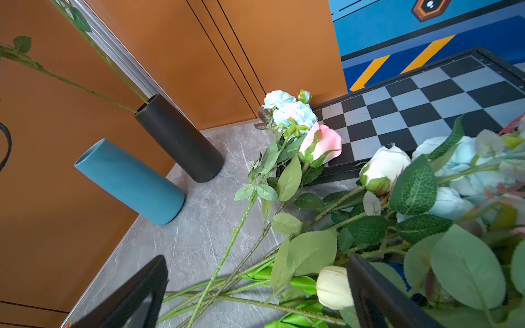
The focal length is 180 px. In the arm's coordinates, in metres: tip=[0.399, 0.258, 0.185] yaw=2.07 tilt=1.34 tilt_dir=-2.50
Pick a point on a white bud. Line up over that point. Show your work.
White bud: pixel (333, 286)
Going straight down, the gripper lands at: (329, 318)
Offset right in the image ≈ 0.015 m
Offset up in the image ≈ 0.017 m
Image right, in the arm's axes = (cos(yaw), sin(yaw)) = (cos(2.07), sin(2.07)) = (-0.479, 0.878)
Image up, in the arm's axes = (-sin(yaw), cos(yaw)) = (-0.878, -0.479)
Move = offset right · image right + offset up · image up = 0.015 · (-0.479, 0.878) + 0.017 · (-0.878, -0.479) = (-0.022, 0.005) m
New position = tip + move = (0.399, 0.258) + (-0.022, 0.005) = (0.377, 0.263) m
Distance to move = √((-0.022)² + 0.005²) = 0.023 m
Lined up already (within 0.02 m)? 0.023 ≥ 0.02, so no
